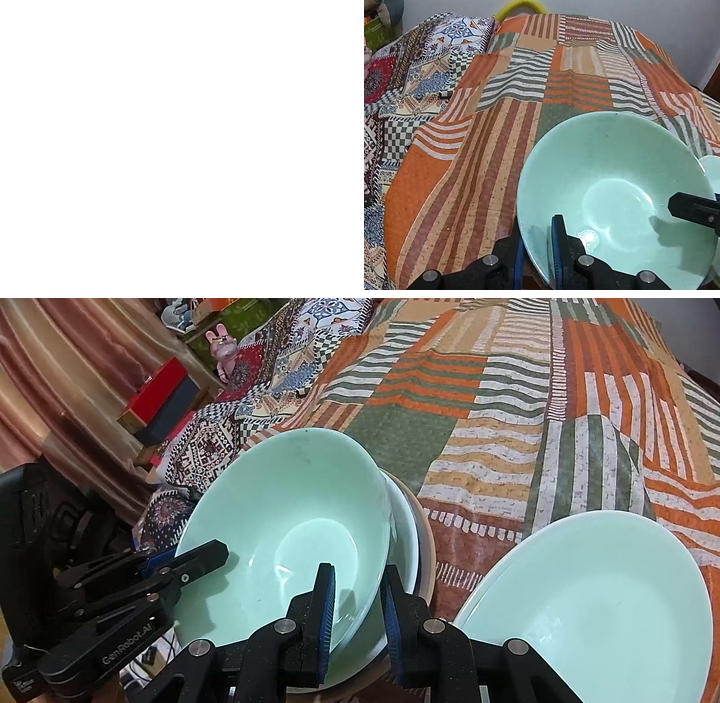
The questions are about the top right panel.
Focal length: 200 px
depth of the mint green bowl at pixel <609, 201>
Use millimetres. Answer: 156 millimetres or so.
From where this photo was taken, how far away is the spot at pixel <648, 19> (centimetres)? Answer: It's about 129.7 centimetres away.
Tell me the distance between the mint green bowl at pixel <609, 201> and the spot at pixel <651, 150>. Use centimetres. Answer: Close to 5.8 centimetres.
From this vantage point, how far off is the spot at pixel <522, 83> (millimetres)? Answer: It's about 330 millimetres away.
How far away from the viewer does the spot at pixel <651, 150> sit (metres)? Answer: 0.156 metres, roughly.
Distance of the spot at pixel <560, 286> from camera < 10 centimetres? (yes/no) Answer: Yes
